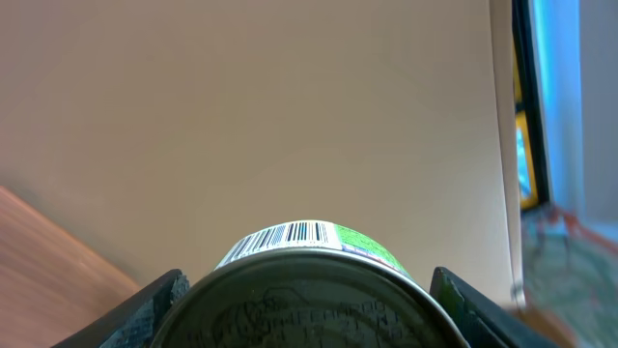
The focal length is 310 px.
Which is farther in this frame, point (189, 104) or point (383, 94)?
point (383, 94)

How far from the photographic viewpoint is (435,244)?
2.428ft

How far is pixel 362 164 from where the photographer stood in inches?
22.87

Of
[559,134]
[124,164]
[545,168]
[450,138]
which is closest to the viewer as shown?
[124,164]

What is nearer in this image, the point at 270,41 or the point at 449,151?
the point at 270,41

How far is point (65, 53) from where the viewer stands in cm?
39.3

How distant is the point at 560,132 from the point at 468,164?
227.9 centimetres

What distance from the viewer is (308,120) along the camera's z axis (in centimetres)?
51.3

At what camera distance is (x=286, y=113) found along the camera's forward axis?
0.499m

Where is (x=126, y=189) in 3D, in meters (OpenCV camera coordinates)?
(-0.297, 0.025, 0.505)

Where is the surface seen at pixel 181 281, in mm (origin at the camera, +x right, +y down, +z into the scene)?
(-37, 31, 91)

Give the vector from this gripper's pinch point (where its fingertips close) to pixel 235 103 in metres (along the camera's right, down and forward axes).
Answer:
(-0.111, -0.141, 0.378)

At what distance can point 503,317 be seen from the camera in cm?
6.4

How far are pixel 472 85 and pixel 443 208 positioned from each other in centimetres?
26.9

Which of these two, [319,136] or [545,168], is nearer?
[319,136]

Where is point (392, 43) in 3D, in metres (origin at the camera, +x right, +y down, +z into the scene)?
(0.128, -0.202, 0.479)

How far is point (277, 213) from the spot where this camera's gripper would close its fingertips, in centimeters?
50.3

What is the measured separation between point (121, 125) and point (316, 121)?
11.53 inches

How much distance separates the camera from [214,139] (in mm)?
495

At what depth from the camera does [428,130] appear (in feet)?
1.886

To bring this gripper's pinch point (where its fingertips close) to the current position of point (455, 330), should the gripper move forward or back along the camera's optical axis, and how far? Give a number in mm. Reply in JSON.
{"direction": "back", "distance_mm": 17}

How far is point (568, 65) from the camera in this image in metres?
2.002

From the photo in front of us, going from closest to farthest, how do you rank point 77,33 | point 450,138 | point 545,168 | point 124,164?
point 77,33 < point 124,164 < point 450,138 < point 545,168

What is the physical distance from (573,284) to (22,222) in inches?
121.33

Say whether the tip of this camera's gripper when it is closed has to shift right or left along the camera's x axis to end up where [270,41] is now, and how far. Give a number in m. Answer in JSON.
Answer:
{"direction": "left", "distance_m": 0.053}

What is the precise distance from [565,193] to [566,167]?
0.914 feet

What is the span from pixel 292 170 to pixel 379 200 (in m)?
0.199
